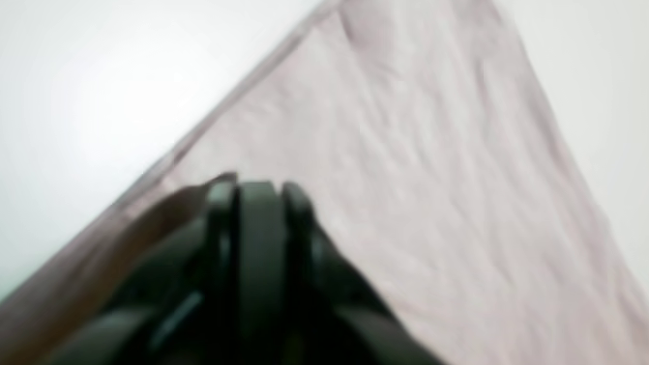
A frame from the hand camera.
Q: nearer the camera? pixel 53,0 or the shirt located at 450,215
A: Pixel 53,0.
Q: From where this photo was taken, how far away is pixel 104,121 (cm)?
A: About 17.7 cm.
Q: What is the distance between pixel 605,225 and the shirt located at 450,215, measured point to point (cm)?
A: About 15.7 cm.
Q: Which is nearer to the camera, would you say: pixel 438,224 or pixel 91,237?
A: Pixel 91,237.
